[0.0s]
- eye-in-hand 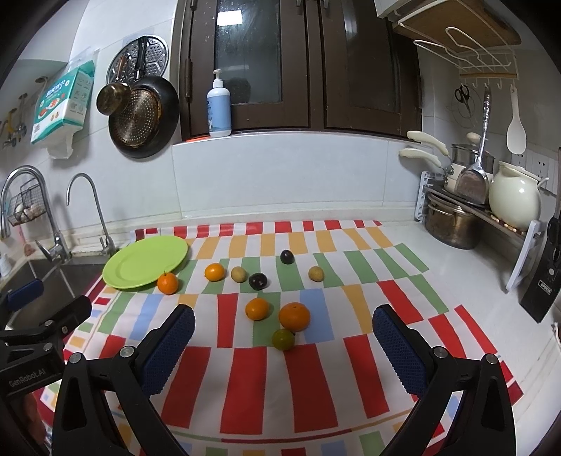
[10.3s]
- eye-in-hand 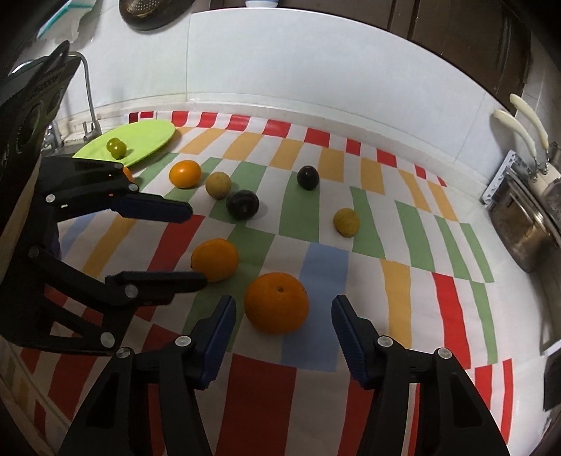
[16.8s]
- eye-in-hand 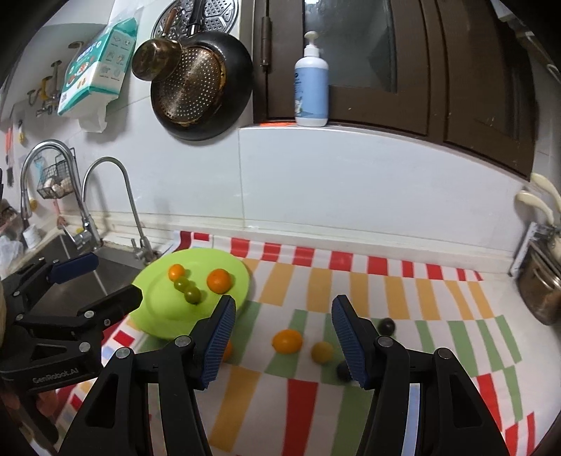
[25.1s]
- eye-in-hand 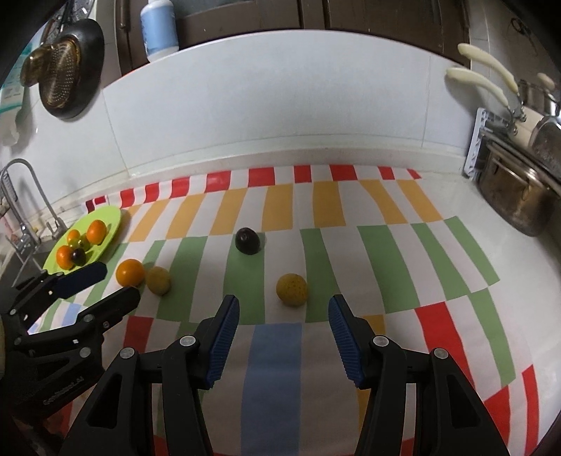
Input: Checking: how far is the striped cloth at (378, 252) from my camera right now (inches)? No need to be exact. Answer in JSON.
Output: {"value_in": 8}
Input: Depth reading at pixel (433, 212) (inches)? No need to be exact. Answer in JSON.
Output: {"value_in": 10}
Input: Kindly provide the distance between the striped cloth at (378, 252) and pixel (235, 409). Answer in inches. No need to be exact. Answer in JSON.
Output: {"value_in": 8}
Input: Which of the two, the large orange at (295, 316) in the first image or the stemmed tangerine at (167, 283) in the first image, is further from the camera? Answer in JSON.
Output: {"value": "stemmed tangerine"}
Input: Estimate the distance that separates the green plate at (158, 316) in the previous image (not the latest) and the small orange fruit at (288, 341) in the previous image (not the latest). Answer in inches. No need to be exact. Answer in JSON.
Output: {"value_in": 8}
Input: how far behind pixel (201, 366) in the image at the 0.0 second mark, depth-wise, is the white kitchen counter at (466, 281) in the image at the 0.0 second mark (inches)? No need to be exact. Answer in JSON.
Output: {"value_in": 5}
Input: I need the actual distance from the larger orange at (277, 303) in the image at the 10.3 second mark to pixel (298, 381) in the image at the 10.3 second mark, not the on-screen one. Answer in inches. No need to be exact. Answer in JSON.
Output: {"value_in": 2}
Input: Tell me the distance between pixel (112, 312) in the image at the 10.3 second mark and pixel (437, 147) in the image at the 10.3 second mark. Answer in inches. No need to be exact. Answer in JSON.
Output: {"value_in": 21}
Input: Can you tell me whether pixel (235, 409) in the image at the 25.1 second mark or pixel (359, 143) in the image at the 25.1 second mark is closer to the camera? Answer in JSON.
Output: {"value": "pixel (235, 409) in the image at the 25.1 second mark"}
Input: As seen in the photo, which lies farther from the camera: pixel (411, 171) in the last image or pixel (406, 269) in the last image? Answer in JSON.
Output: {"value": "pixel (411, 171) in the last image"}
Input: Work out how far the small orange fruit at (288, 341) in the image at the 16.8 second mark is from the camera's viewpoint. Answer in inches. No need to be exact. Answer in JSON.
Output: {"value_in": 9}
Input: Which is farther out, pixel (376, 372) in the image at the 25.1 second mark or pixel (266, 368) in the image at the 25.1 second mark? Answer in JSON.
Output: {"value": "pixel (266, 368) in the image at the 25.1 second mark"}
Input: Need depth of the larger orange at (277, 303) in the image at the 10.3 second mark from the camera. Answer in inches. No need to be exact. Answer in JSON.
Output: {"value_in": 5}
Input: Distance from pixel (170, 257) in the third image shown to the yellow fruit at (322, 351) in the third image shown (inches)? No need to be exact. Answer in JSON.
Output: {"value_in": 13}
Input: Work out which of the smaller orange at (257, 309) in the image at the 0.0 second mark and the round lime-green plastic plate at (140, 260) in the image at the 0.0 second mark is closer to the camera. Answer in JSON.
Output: {"value": "smaller orange"}
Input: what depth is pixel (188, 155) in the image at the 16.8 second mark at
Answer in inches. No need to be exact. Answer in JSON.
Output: {"value_in": 15}
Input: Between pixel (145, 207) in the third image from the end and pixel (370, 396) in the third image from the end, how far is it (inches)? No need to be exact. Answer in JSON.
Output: {"value_in": 8}
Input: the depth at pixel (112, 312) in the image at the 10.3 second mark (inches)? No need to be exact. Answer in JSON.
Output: {"value_in": 3}
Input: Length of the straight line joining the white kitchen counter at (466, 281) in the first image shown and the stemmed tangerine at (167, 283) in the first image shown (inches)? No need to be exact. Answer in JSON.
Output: {"value_in": 23}
